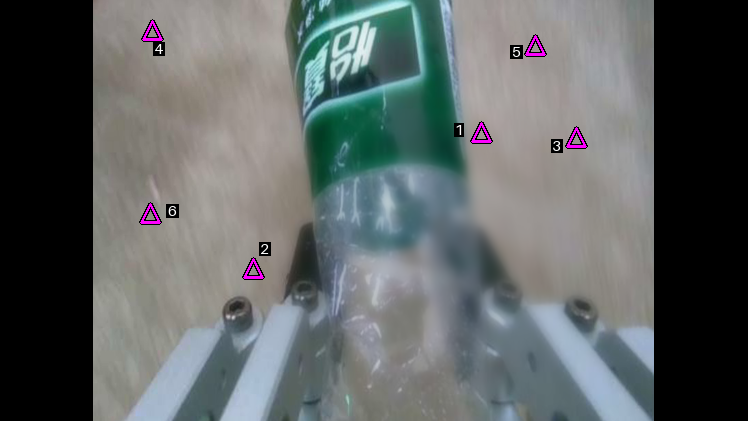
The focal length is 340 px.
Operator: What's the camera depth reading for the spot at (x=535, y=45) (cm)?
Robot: Roughly 40.5 centimetres
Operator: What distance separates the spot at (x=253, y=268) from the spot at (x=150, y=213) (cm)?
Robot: Roughly 10.6 centimetres
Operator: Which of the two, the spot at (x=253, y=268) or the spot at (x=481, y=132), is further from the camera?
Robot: The spot at (x=481, y=132)
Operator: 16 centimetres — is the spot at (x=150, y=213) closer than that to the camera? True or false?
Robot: False
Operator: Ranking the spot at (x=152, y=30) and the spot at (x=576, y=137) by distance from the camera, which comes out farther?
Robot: The spot at (x=152, y=30)
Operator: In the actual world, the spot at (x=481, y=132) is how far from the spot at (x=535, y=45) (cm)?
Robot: Roughly 14.2 centimetres
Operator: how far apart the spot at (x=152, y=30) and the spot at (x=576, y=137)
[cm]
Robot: Roughly 49.8 centimetres
